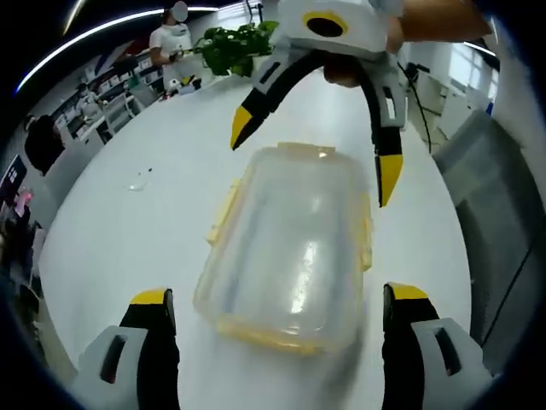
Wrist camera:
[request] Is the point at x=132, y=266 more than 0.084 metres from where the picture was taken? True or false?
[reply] True.
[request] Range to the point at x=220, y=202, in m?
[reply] Somewhere near 0.243 metres.
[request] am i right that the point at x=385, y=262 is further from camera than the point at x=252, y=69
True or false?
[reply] False.
